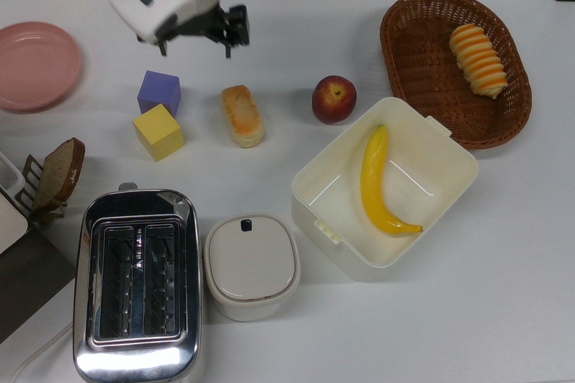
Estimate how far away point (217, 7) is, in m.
0.630
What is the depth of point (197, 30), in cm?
63.9
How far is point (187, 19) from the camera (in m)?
0.612
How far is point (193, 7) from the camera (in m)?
0.572
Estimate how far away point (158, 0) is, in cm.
55.4
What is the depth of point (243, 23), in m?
0.667
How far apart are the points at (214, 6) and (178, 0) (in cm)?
7.4
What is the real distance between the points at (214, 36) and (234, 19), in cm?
3.6
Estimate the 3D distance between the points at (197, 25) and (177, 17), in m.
0.054
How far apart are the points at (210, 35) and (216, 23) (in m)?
0.021
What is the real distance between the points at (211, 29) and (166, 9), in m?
0.135
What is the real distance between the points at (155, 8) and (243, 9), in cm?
15.3
